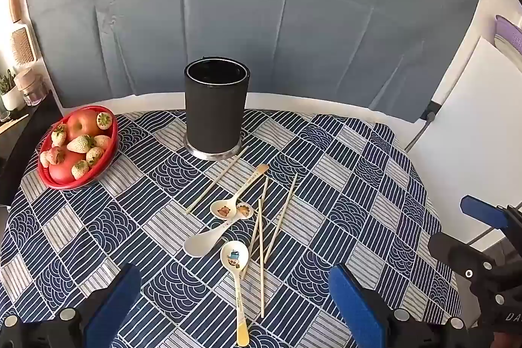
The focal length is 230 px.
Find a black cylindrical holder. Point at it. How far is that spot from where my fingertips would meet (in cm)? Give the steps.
Where the fingertips would meet: pixel (232, 260), depth ≈ 13.1 cm
Black cylindrical holder: pixel (216, 86), depth ≈ 32.0 cm
Forward = object depth − fingertip depth = 32.0 − 13.1 = 18.9 cm
Right of the fingertips ≈ -2.5 cm
Down from the fingertips ≈ -20.5 cm
Straight-line distance = √(forward² + right² + down²) = √(18.9² + (-2.5)² + (-20.5)²) = 28.0 cm
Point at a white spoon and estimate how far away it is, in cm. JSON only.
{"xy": [199, 244], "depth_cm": 33.1}
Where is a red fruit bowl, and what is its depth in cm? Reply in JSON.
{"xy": [104, 161], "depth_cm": 33.9}
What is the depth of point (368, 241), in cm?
37.8
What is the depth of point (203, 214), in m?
0.38
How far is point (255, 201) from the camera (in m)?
0.40
